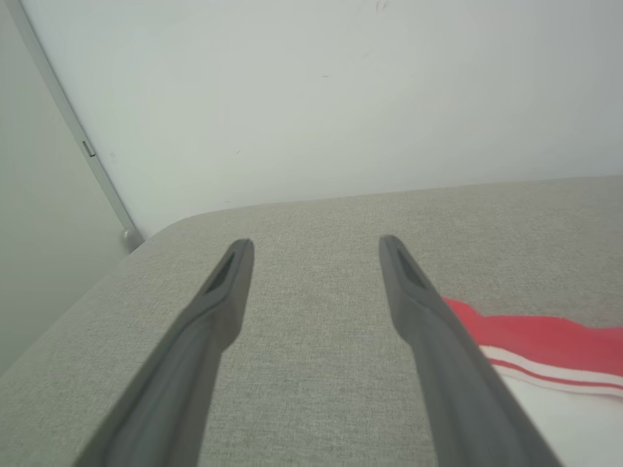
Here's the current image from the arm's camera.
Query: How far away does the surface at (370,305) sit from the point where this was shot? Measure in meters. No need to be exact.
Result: 0.27 meters
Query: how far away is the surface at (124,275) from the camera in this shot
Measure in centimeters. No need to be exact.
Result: 42 centimeters
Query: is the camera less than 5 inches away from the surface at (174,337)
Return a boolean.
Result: True
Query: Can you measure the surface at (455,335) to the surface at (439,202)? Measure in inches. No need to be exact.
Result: 14 inches
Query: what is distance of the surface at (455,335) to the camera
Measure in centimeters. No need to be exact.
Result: 7 centimeters
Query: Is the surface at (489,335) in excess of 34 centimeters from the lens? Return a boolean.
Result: False
